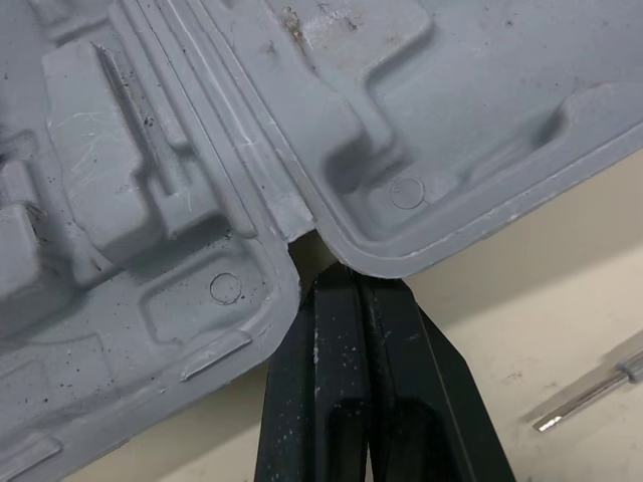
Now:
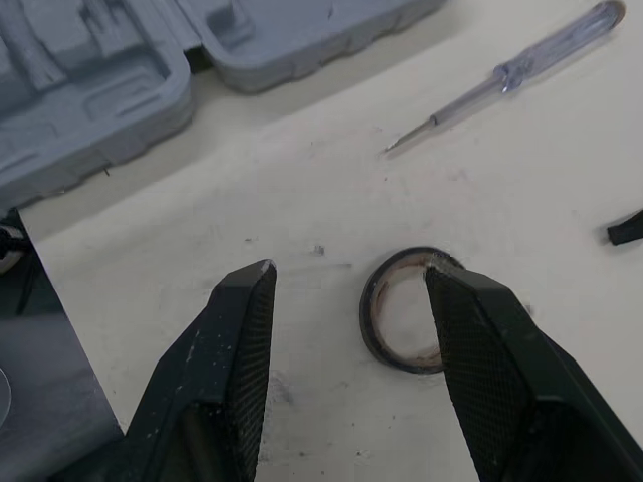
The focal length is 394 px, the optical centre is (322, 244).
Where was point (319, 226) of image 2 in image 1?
out of view
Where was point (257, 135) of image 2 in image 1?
hidden
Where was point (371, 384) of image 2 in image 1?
out of view
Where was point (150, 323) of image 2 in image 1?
out of view
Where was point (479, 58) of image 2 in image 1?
out of view
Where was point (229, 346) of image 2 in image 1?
on the gripper
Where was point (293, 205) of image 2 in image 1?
out of view
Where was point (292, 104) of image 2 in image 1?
[453, 299]
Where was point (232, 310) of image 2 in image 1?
on the gripper
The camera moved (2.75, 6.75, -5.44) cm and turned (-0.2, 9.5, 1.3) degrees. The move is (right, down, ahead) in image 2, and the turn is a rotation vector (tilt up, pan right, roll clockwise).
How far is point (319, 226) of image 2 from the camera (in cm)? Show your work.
In image 1: out of view, so can't triangulate
Depth ≈ 14.1 cm
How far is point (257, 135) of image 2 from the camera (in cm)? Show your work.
In image 1: hidden, so can't triangulate
Depth ≈ 14.9 cm
